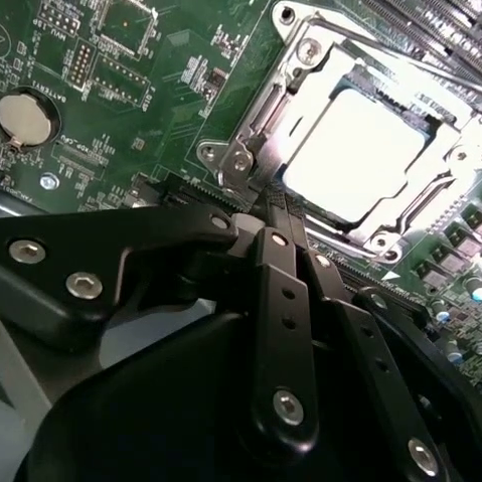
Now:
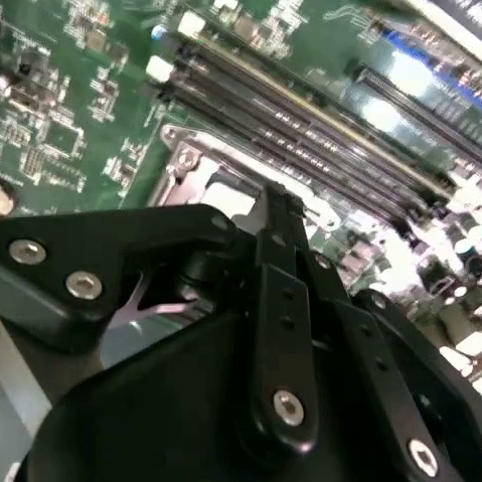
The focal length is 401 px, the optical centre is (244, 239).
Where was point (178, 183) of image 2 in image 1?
[291, 93]
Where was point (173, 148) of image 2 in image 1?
[288, 38]
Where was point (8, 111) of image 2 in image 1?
out of view
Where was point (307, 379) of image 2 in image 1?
on the gripper
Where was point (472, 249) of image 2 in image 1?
out of view
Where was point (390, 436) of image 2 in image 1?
on the gripper
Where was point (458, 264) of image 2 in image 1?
out of view
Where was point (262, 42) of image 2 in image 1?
out of view
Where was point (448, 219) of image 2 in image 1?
out of view
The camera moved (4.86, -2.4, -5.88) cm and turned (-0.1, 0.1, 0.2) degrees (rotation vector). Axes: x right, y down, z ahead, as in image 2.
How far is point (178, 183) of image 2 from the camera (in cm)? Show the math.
Same point in image 1: (291, 93)
Lens distortion: small
With the camera's turn undone = (291, 93) rotated by (0.1, -0.1, -0.2) degrees = (290, 92)
Shift in x = 290 - 178 = 112 px
Pixels from centre = 290 - 244 = 46 px
Depth = (focal length · move right - pixels from centre · move ahead) / shift = (401 · 4.86 - 46 · (-5.88)) / 112 = (1948.86 - (-270.48)) / 112 = 2219.34 / 112 = 19.8 cm
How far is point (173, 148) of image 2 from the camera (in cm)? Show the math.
Same point in image 1: (288, 38)
Lens distortion: small
With the camera's turn undone = (288, 38) rotated by (0.1, -0.1, -0.2) degrees = (287, 37)
Shift in x = 287 - 173 = 114 px
Pixels from centre = 287 - 244 = 43 px
Depth = (focal length · move right - pixels from centre · move ahead) / shift = (401 · 4.86 - 43 · (-5.88)) / 114 = (1948.86 - (-252.84)) / 114 = 2201.7 / 114 = 19.3 cm
